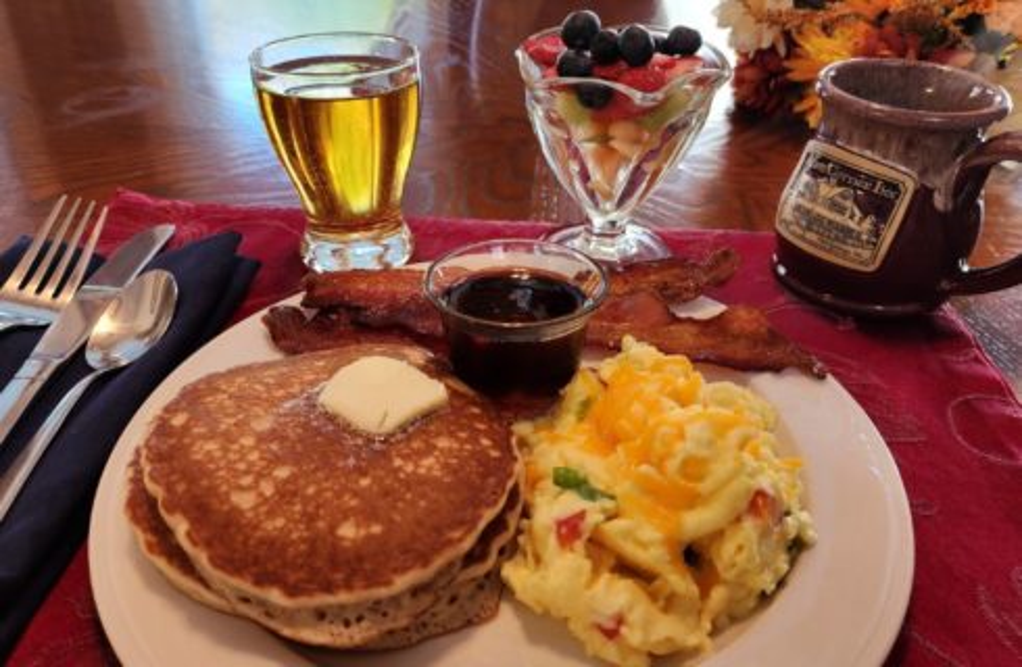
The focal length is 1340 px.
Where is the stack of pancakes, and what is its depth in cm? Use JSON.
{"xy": [328, 507], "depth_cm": 41.3}
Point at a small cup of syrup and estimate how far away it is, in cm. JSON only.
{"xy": [516, 313], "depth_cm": 49.6}
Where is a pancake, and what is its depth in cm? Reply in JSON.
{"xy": [363, 620], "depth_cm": 40.3}
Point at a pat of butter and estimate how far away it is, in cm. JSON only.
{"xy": [380, 394], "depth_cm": 44.8}
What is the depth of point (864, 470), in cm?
45.8
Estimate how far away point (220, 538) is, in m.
0.406
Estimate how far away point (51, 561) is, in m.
0.440
